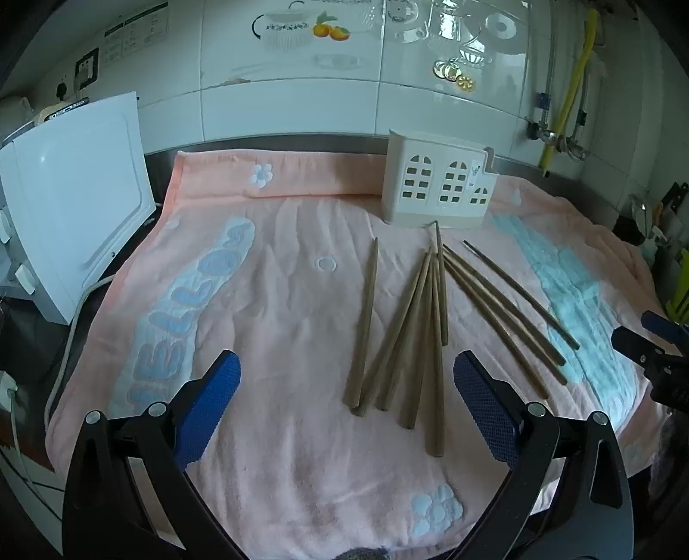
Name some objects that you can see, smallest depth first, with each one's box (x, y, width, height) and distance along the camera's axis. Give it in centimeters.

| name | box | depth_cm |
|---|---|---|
| brown wooden chopstick | [431, 258, 14, 199] | 16.0 |
| brown wooden chopstick | [379, 252, 52, 159] | 19.5 |
| brown wooden chopstick | [344, 238, 35, 170] | 19.9 |
| brown wooden chopstick | [352, 264, 71, 153] | 20.3 |
| brown wooden chopstick | [447, 266, 103, 134] | 20.3 |
| brown wooden chopstick | [443, 245, 123, 121] | 24.1 |
| brown wooden chopstick | [401, 280, 31, 149] | 25.0 |
| brown wooden chopstick | [447, 260, 120, 125] | 27.1 |
| pink towel | [46, 150, 618, 410] | 32.5 |
| white plastic basket | [382, 130, 116, 98] | 36.1 |

